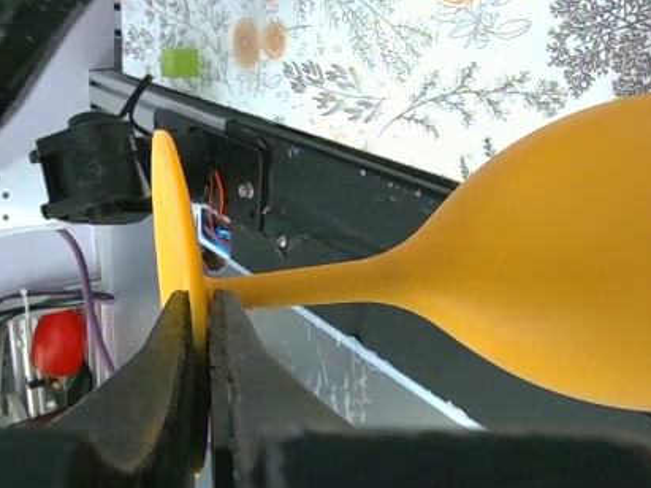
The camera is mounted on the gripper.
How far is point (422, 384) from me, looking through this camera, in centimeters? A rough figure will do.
45 cm

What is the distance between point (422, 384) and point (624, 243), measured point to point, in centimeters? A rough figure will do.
31 cm

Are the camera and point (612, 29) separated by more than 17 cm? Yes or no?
Yes

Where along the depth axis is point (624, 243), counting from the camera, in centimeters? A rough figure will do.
15 cm

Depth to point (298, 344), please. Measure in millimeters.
552 mm

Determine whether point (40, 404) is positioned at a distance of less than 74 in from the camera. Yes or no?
Yes

